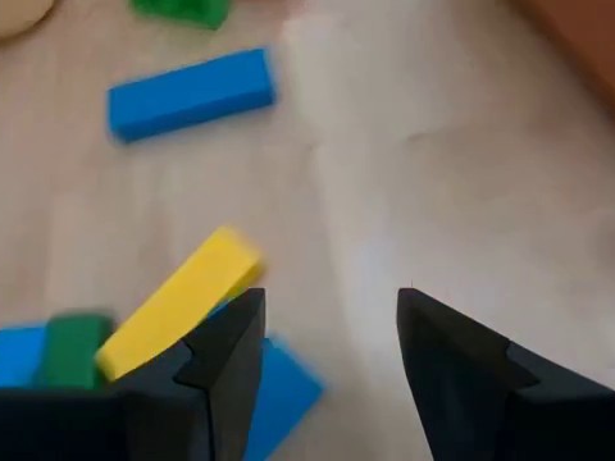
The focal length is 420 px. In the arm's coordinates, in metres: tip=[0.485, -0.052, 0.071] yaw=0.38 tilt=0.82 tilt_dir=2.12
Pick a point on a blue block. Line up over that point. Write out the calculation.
Blue block: at (217, 88)
Where the gripper would land: (348, 348)
Offset right in the picture ≈ -0.059 m
Offset up in the picture ≈ 0.130 m
Picture right, in the arm's axes = (cos(yaw), sin(yaw)) = (cos(0.38), sin(0.38)) = (0.929, 0.371)
Picture up, in the arm's axes = (-sin(yaw), cos(yaw)) = (-0.371, 0.929)
Move = offset right · picture right + offset up · picture up = -0.059 · (0.929, 0.371) + 0.130 · (-0.371, 0.929) = (-0.103, 0.099) m
Goal = tip + move = (0.485, -0.052) + (-0.103, 0.099) = (0.382, 0.047) m
Length of the move = √((-0.103)² + 0.099²) = 0.143 m
Lined up before moving (within 0.02 m)? 0.143 ≥ 0.02, so no
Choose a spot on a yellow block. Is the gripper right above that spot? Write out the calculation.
Yellow block: at (219, 270)
Where the gripper would land: (348, 348)
Offset right in the picture ≈ -0.051 m
Offset up in the picture ≈ 0.031 m
Picture right, in the arm's axes = (cos(yaw), sin(yaw)) = (cos(0.38), sin(0.38)) = (0.929, 0.371)
Picture up, in the arm's axes = (-sin(yaw), cos(yaw)) = (-0.371, 0.929)
Move = offset right · picture right + offset up · picture up = -0.051 · (0.929, 0.371) + 0.031 · (-0.371, 0.929) = (-0.059, 0.010) m
Goal = tip + move = (0.485, -0.052) + (-0.059, 0.010) = (0.426, -0.042) m
Length of the move = √((-0.059)² + 0.010²) = 0.060 m
Lined up (within 0.02 m)? 0.060 ≥ 0.02, so no
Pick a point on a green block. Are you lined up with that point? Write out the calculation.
Green block: at (77, 333)
Where the gripper would land: (348, 348)
Offset right in the picture ≈ -0.113 m
Offset up in the picture ≈ 0.006 m
Picture right, in the arm's axes = (cos(yaw), sin(yaw)) = (cos(0.38), sin(0.38)) = (0.929, 0.371)
Picture up, in the arm's axes = (-sin(yaw), cos(yaw)) = (-0.371, 0.929)
Move = offset right · picture right + offset up · picture up = -0.113 · (0.929, 0.371) + 0.006 · (-0.371, 0.929) = (-0.107, -0.036) m
Goal = tip + move = (0.485, -0.052) + (-0.107, -0.036) = (0.378, -0.088) m
Length of the move = √((-0.107)² + (-0.036)²) = 0.113 m
Lined up (within 0.02 m)? 0.113 ≥ 0.02, so no
